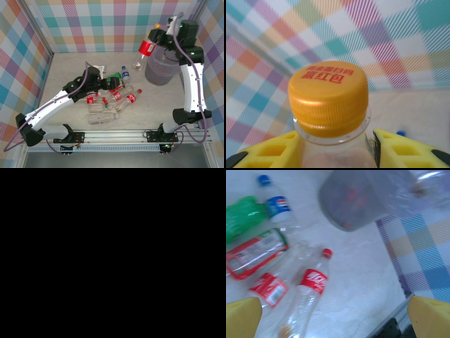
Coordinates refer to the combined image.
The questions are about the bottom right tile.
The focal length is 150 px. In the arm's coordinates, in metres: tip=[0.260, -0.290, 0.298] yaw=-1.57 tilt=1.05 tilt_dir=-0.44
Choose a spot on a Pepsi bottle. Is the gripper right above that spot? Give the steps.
Pepsi bottle: pixel (276, 206)
Where the gripper would land: (251, 314)
Gap right in the picture ≈ -0.007 m (measured parallel to the ground, though from here the point appears right of the landing spot)
Gap up in the picture ≈ 0.230 m
Picture right, in the arm's axes = (cos(yaw), sin(yaw)) = (cos(-1.57), sin(-1.57)) = (0.001, -1.000)
Picture up, in the arm's axes = (-sin(yaw), cos(yaw)) = (1.000, 0.001)
Move = gap right · picture right + gap up · picture up = -0.007 · (0.001, -1.000) + 0.230 · (1.000, 0.001) = (0.230, 0.007) m
Target = tip + move = (0.260, -0.290) + (0.230, 0.007) = (0.490, -0.283) m
Length of the move = √(0.230² + 0.007²) = 0.230 m
Lined up (within 0.02 m)? 0.230 ≥ 0.02, so no
